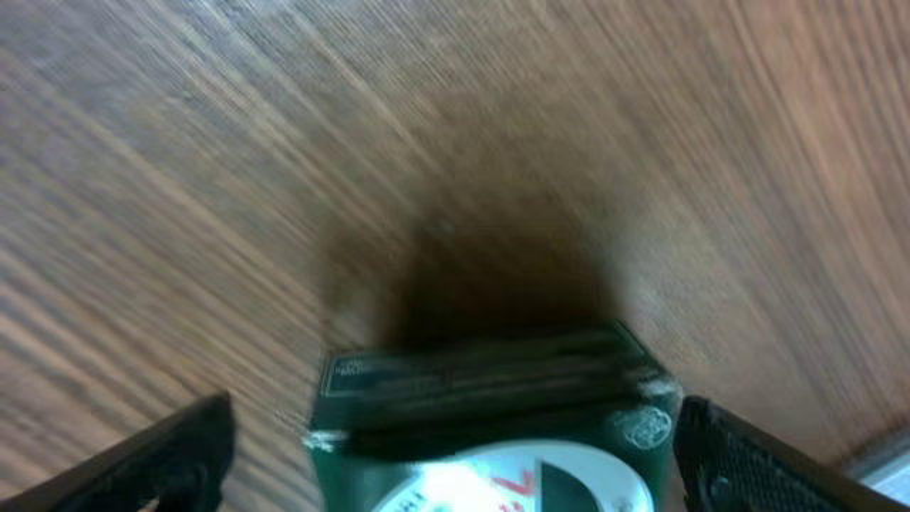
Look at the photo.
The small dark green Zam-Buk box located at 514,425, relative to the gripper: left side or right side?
right
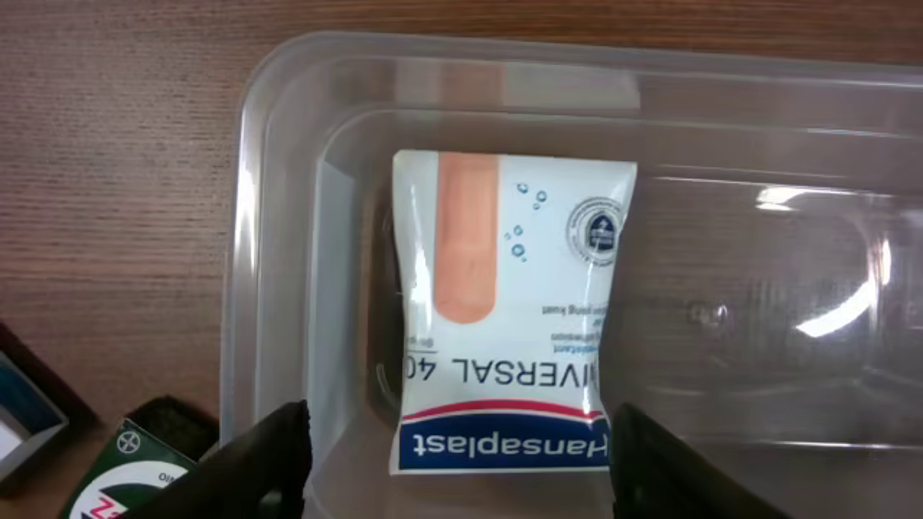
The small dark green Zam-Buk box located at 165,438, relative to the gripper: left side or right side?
left
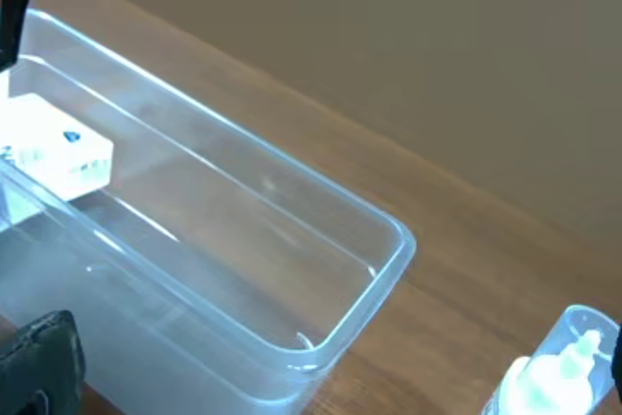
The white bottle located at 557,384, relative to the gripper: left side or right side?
right
